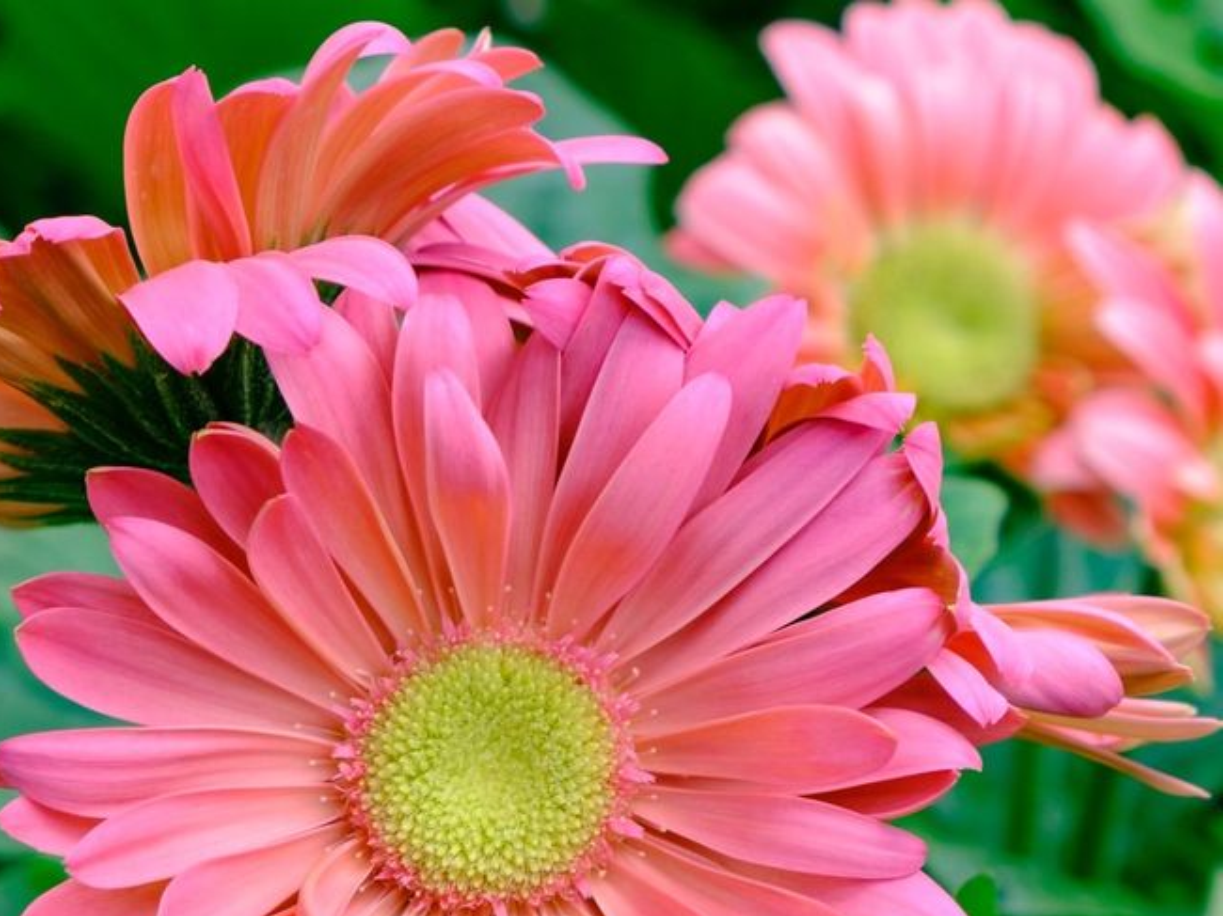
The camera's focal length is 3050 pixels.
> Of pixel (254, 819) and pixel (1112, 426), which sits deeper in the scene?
pixel (1112, 426)
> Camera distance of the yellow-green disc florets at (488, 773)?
28.5 centimetres
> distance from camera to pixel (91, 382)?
25.5 centimetres
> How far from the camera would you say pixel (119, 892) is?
25.2 centimetres
